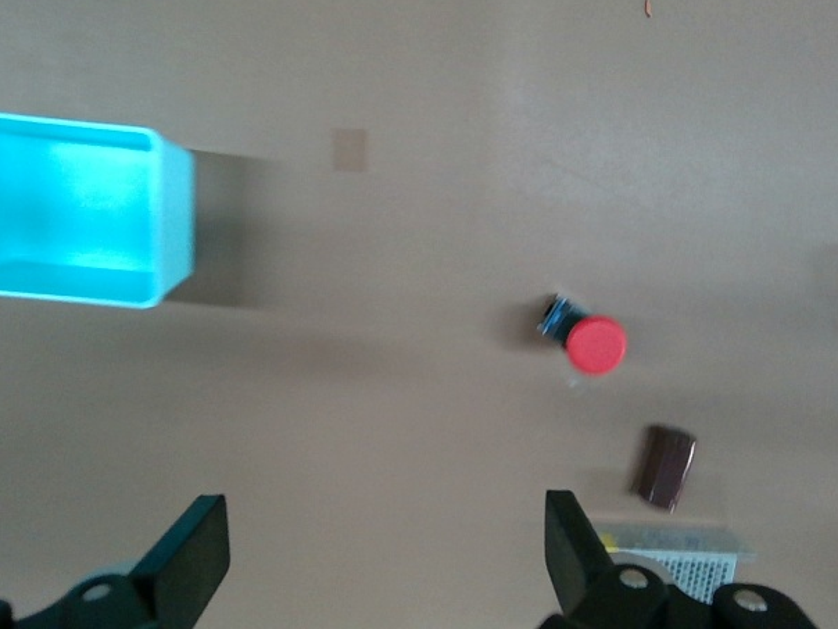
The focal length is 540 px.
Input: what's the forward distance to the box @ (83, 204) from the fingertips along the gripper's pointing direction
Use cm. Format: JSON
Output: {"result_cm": 23.0}
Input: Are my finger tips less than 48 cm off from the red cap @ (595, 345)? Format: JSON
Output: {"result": true}
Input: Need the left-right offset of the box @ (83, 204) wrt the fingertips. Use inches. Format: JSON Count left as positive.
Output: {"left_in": 9.2}
